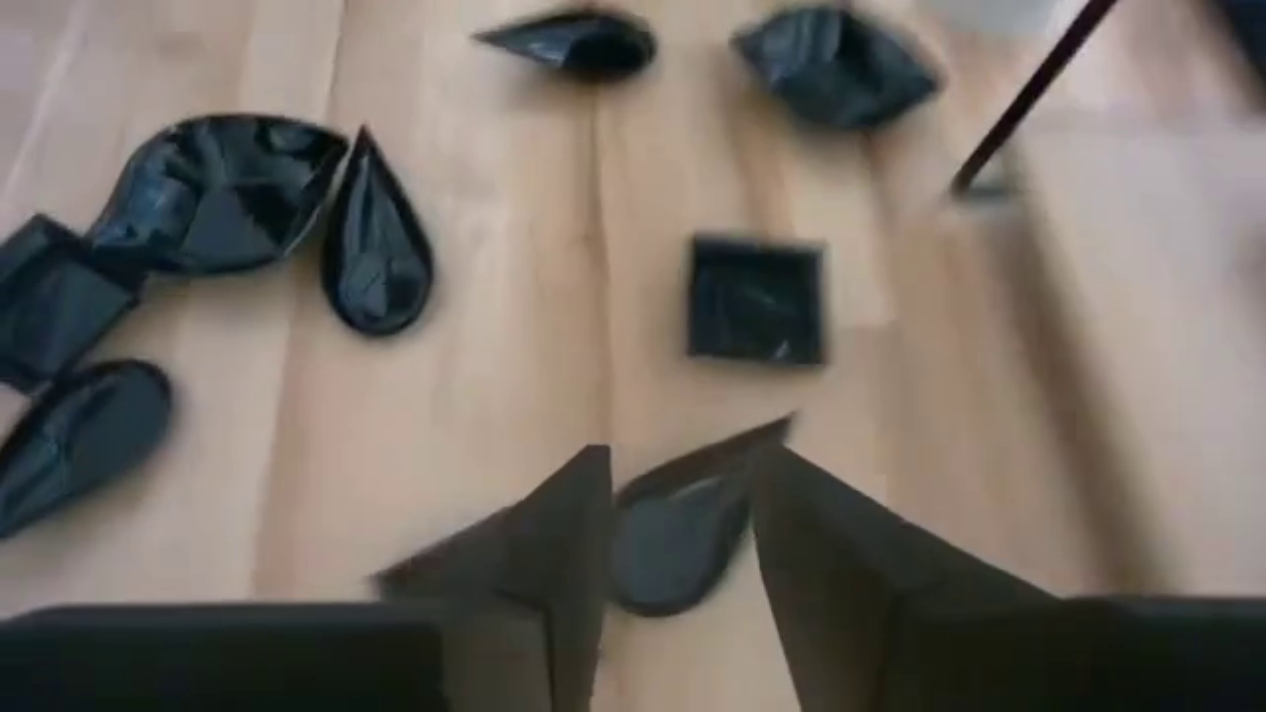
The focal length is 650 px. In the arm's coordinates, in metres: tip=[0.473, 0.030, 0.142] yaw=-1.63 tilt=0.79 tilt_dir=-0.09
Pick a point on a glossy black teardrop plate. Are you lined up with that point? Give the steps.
Glossy black teardrop plate: at (86, 436)
Going straight down, the gripper lands at: (642, 571)
Gap right in the image ≈ -0.211 m
Gap up in the image ≈ 0.045 m
Image right, in the arm's axes = (cos(yaw), sin(yaw)) = (cos(-1.63), sin(-1.63)) = (-0.059, -0.998)
Image up, in the arm's axes = (-sin(yaw), cos(yaw)) = (0.998, -0.059)
Move = gap right × image right + gap up × image up = -0.211 × (-0.059, -0.998) + 0.045 × (0.998, -0.059) = (0.057, 0.208) m
New position = tip + move = (0.473, 0.030) + (0.057, 0.208) = (0.530, 0.238) m
Distance to move = √(0.057² + 0.208²) = 0.216 m
Lined up (within 0.02 m)? 0.216 ≥ 0.02, so no
